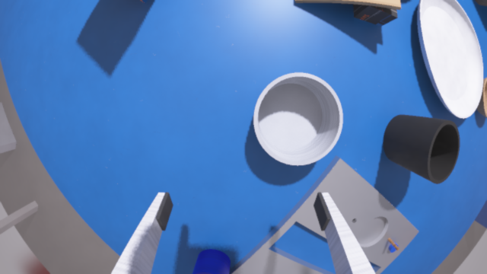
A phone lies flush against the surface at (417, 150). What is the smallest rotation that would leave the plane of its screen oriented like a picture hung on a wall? About 0°.
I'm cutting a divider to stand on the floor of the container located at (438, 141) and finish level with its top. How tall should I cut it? About 0.069m.
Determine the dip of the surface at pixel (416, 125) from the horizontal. About 89°.
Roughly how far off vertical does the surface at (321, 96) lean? About 5°.
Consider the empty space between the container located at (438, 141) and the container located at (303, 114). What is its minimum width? About 0.076m.
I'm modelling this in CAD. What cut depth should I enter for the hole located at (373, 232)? About 0.007m.
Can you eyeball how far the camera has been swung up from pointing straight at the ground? About 10°.
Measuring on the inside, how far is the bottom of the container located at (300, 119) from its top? About 0.035m.
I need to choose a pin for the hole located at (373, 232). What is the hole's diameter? About 0.049m.
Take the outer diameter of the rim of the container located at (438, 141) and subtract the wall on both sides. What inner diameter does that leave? About 0.053m.
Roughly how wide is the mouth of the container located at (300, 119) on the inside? About 0.066m.
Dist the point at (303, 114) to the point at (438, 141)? About 0.160m.
